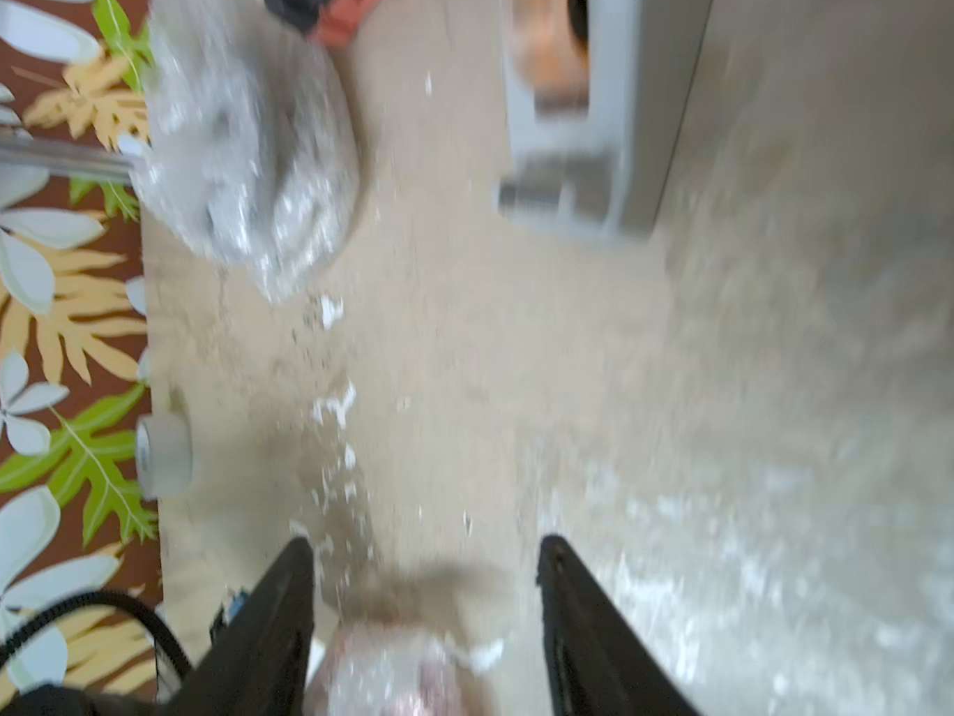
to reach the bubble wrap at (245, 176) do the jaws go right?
nope
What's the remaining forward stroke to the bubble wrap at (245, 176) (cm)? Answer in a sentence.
Ignoring sideways offset, the bubble wrap at (245, 176) is ahead of the fingertips along the gripper's pointing direction by 23.4 cm.
